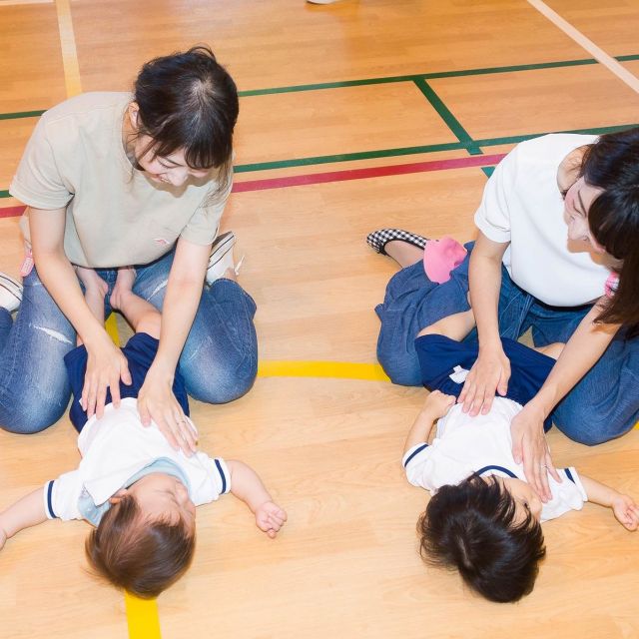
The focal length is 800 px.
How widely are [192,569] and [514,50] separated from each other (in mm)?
3022

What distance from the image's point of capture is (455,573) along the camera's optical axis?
1.86m

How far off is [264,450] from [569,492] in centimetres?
77

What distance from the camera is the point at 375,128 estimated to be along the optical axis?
330cm

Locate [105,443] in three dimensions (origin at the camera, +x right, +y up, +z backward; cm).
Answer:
(-50, -29, -187)

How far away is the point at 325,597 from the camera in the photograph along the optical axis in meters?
1.81

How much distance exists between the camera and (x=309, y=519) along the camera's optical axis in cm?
196

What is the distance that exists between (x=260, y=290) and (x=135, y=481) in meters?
0.91

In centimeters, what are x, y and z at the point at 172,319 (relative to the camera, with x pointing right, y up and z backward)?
(-37, 0, -204)

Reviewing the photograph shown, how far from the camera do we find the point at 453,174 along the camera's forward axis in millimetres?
3053

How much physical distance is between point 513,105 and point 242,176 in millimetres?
1272

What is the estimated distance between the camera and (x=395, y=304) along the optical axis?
2.35 metres

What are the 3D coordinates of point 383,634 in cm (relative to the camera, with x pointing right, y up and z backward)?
(14, -69, -175)

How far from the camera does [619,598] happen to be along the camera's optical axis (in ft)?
6.00

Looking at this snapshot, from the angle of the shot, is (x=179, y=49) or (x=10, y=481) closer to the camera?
(x=10, y=481)

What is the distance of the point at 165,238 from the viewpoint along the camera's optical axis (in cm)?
208

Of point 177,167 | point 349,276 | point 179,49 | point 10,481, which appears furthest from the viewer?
point 179,49

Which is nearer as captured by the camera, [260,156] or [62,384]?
[62,384]

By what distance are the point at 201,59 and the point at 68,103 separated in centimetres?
47

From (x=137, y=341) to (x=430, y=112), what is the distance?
1863 millimetres

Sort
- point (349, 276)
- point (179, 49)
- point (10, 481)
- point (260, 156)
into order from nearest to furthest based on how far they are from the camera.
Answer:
1. point (10, 481)
2. point (349, 276)
3. point (260, 156)
4. point (179, 49)

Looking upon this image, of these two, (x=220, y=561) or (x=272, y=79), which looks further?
(x=272, y=79)

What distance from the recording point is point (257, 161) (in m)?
3.10
